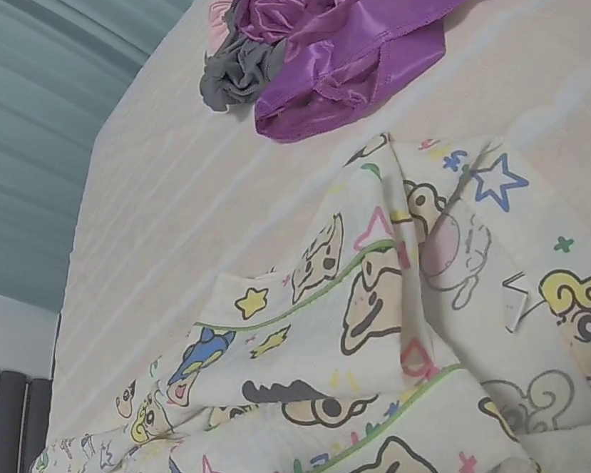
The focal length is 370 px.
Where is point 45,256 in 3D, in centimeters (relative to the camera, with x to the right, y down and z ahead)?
(-140.0, 6.0, 181.5)

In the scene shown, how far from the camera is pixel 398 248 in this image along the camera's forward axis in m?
0.137

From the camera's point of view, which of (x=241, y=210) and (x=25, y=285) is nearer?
(x=241, y=210)

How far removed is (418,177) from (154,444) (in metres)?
0.221

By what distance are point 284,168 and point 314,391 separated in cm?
19.1

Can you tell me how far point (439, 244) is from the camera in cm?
16.7

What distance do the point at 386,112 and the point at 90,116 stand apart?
5.315 feet

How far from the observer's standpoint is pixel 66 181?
1.619 meters

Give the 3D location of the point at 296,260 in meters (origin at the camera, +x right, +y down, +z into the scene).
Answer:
(0.001, 0.013, 0.212)

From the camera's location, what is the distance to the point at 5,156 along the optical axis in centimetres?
142.1

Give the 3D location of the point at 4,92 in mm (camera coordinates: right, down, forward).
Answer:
(-1185, -663, 1263)

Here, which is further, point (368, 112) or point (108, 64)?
point (108, 64)

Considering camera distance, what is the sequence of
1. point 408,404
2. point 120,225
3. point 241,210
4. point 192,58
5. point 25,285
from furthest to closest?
point 25,285, point 192,58, point 120,225, point 241,210, point 408,404

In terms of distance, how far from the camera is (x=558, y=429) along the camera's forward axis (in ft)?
0.304

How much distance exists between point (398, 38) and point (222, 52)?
232 mm

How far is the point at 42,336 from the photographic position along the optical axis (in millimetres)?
1858

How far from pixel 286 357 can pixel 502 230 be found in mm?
105

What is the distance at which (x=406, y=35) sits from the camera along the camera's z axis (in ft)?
0.757

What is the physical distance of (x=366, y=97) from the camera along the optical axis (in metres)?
0.245

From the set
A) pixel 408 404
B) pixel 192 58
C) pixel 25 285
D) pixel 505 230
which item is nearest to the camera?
pixel 408 404

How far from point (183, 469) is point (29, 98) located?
1726mm

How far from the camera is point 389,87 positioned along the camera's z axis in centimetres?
23.3

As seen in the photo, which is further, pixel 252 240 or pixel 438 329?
pixel 252 240
